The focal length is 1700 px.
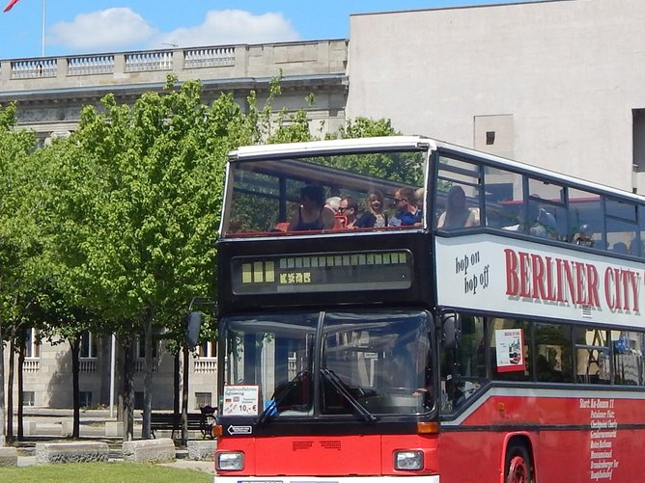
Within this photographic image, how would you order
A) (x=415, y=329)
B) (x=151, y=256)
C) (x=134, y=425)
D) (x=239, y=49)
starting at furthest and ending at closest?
(x=239, y=49), (x=134, y=425), (x=151, y=256), (x=415, y=329)

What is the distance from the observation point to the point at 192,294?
141ft

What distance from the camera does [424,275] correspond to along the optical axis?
19.4 m

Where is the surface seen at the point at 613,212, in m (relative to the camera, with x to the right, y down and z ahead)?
(4.13, -0.41, 24.21)

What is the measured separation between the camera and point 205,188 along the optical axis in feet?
142

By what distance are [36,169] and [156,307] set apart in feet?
18.5

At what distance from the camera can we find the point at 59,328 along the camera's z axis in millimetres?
53247

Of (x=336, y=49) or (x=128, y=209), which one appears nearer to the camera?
(x=128, y=209)

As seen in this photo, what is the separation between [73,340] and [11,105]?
7841mm

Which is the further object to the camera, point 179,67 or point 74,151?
point 179,67

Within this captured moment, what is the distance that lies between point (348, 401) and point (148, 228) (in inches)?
918

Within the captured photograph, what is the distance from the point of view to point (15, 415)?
7462cm

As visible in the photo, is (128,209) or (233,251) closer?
(233,251)

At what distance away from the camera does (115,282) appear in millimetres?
42525

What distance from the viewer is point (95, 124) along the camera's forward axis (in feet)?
152

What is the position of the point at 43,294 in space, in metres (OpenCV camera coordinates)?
(-8.04, 1.53, 48.90)

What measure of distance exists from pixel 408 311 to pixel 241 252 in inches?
88.3

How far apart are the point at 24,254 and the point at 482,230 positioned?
966 inches

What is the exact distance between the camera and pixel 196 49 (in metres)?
75.6

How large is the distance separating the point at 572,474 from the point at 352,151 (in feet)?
19.2

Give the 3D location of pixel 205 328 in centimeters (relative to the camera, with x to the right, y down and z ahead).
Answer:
(-298, 220, 4308)

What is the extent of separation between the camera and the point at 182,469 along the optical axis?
32746 mm

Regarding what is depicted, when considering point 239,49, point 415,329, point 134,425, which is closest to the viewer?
point 415,329
